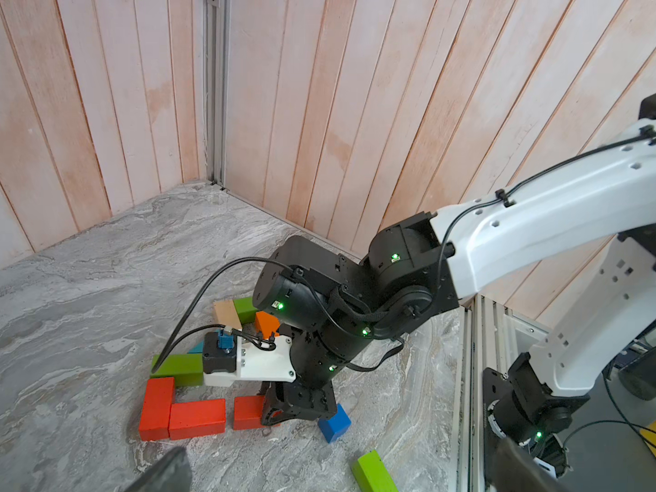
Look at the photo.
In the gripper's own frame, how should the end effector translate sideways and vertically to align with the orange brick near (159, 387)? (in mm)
You'd move 220mm to the left and 187mm down.
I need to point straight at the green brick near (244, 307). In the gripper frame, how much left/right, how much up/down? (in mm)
Move the gripper 154mm to the left and 168mm down.
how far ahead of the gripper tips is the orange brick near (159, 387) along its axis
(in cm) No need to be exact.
That'd be 21cm.
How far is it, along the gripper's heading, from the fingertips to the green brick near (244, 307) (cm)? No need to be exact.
The green brick near (244, 307): 36cm.
